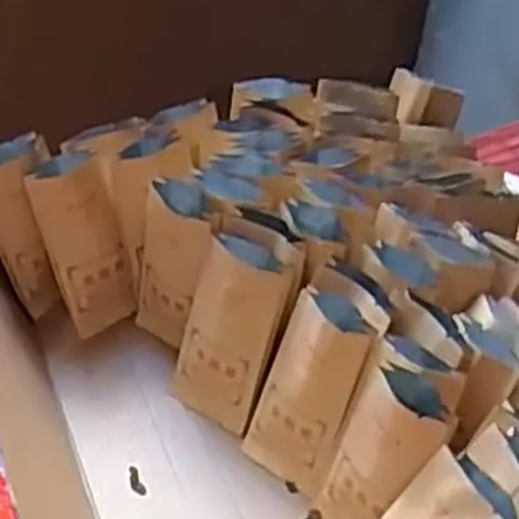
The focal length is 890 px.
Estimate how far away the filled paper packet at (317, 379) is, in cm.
47.5
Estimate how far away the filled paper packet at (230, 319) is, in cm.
49.2
